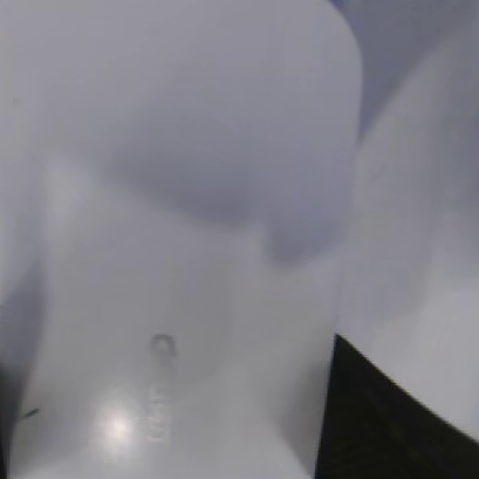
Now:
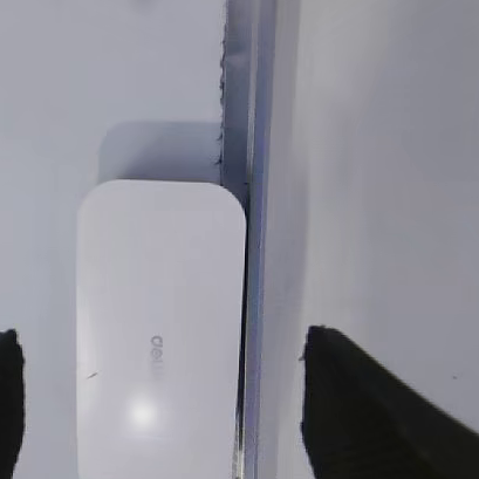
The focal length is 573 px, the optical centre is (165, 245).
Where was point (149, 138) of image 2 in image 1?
out of view
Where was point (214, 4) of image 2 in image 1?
out of view
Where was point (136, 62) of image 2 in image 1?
out of view
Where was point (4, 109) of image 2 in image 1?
out of view
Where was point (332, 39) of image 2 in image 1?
out of view
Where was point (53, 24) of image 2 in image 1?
out of view
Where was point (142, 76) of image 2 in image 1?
out of view
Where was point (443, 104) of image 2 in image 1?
out of view
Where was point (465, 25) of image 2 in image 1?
out of view
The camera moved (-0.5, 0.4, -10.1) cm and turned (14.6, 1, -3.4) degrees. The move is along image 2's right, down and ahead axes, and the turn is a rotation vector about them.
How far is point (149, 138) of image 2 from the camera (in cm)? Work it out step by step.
Same point in image 1: out of view, so can't triangulate
Depth ≈ 22.6 cm
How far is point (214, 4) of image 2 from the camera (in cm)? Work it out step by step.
Same point in image 1: out of view, so can't triangulate
Depth ≈ 21.3 cm
